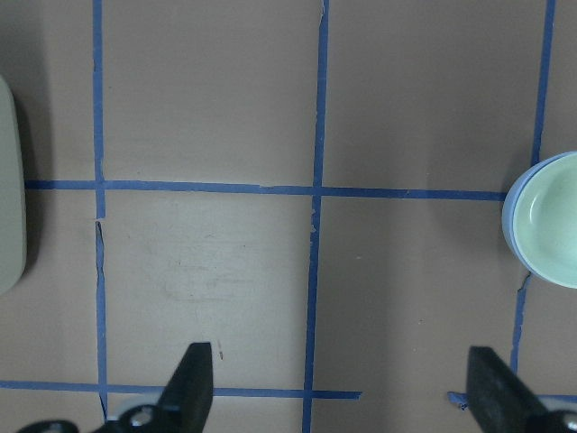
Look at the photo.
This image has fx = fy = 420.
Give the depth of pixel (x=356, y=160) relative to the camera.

0.46 m

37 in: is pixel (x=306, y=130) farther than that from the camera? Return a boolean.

False

